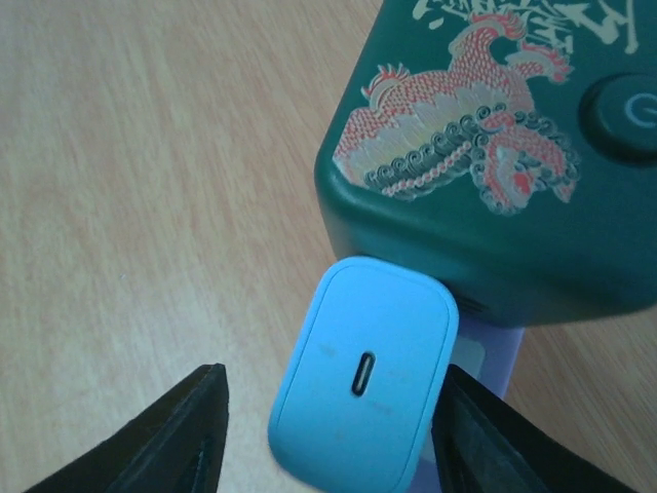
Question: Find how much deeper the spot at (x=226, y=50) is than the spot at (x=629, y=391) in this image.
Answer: 62 mm

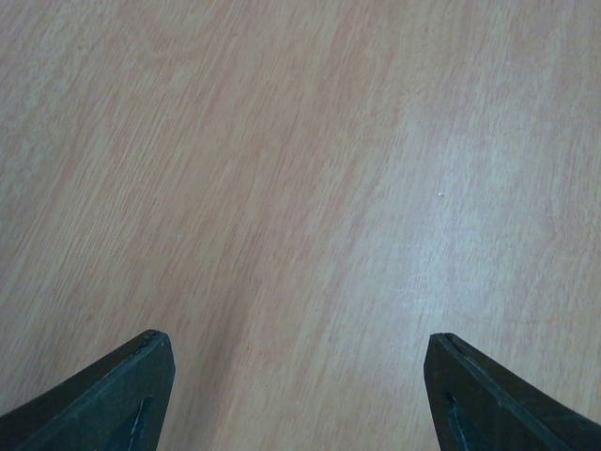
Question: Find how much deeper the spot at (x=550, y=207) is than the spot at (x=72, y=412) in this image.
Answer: 147 mm

